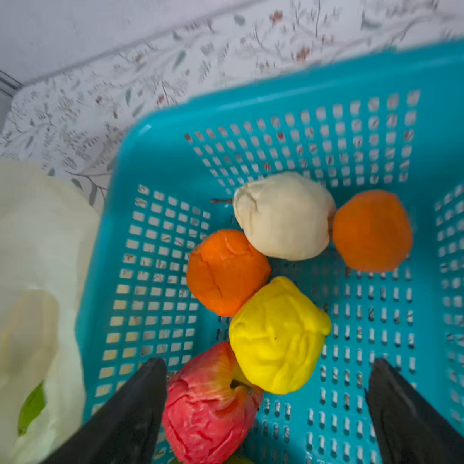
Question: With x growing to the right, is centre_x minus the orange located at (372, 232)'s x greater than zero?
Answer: no

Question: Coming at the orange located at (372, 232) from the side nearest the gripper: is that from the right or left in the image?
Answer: left

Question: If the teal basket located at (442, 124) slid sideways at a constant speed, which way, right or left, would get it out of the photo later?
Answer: left

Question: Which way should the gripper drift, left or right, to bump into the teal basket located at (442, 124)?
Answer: right

